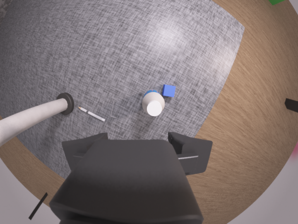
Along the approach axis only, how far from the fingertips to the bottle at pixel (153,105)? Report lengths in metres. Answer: About 0.103 m
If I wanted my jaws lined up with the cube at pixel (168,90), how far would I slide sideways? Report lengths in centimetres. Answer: Right 8.2 cm
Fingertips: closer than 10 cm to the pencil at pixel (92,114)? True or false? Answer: False
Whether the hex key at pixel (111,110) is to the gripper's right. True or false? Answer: False
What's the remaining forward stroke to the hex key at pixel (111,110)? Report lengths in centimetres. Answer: About 27.0 cm
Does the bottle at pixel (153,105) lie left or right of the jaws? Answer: Right
